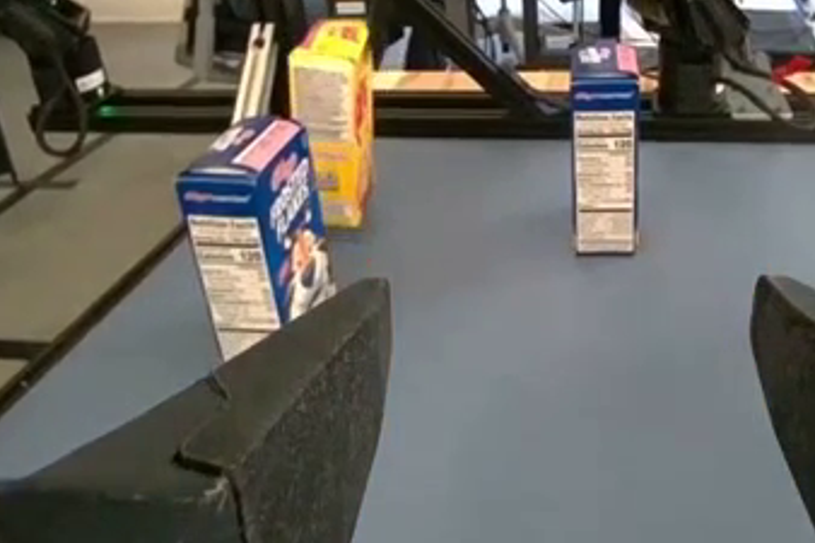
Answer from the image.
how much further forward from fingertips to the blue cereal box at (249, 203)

9.7 inches

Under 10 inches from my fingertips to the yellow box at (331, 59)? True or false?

false

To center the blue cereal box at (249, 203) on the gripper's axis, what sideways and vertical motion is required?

left by 5.4 inches, down by 3.3 inches

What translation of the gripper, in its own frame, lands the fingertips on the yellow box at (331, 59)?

left by 4.9 inches, down by 1.6 inches, forward by 14.9 inches

